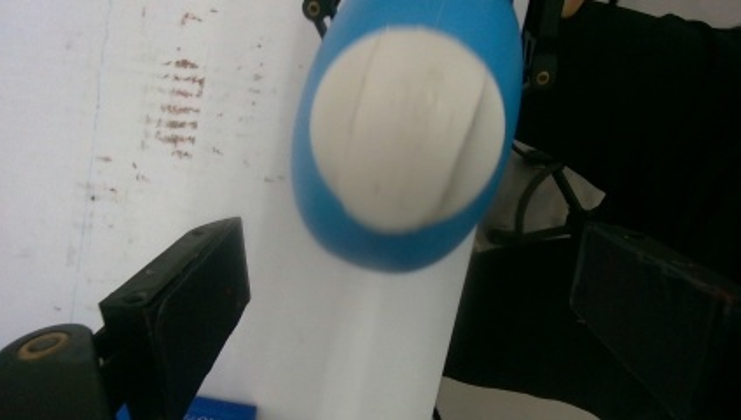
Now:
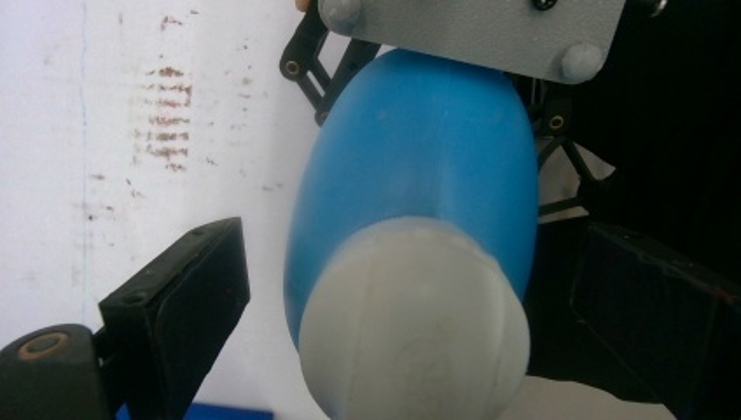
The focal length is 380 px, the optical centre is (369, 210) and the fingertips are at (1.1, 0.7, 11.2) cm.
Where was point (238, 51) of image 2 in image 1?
[252, 49]
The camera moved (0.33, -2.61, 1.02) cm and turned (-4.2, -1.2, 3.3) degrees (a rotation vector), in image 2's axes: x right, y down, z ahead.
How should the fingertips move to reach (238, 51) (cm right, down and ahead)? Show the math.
Same point in image 1: (252, 49)
Lens distortion: small
Corrected for the turn = (252, 49) rotated by (4.2, 1.2, -3.3) degrees = (247, 23)
Disparity in y = 23 - 51 = -28 px
Pixels from centre = 23 - 210 = -187 px
Depth = (focal length × move down - pixels from centre × move ahead) / disparity = (380 × (-2.61) - (-187) × 1.02) / (-28) = (-991.8 - (-190.74)) / (-28) = -801.06 / (-28) = 28.6 cm
Right of the camera = (x - centre x) × depth / focal length = (238 - 369) × 28.6 / 380 = -9.9 cm
Down from the camera = (y - centre y) × depth / focal length = (51 - 210) × 28.6 / 380 = -12.0 cm
Offset = (right, down, depth) - fingertips = (-9.9, -12.0, 28.6) - (1.1, 0.7, 11.2) = (-11.0, -12.7, 17.4) cm
Between the fingers? no
